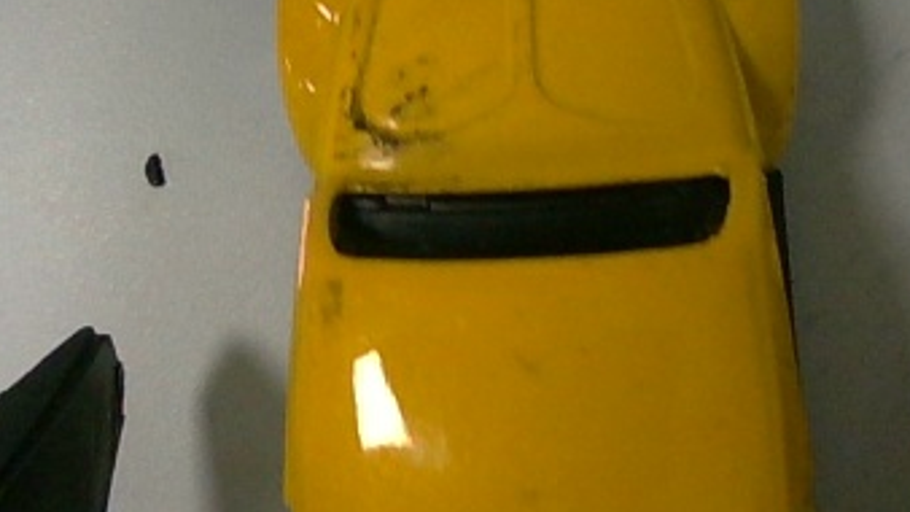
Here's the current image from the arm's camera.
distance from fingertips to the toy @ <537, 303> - 22 mm
